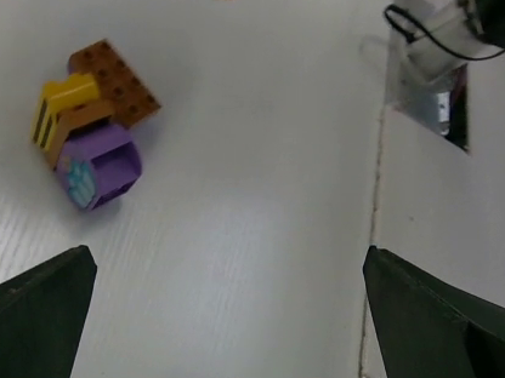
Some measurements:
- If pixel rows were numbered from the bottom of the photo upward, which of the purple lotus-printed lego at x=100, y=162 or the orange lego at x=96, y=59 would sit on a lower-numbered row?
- the purple lotus-printed lego
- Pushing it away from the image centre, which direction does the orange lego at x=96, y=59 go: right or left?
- left
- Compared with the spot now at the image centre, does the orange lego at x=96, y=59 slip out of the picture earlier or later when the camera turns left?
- later
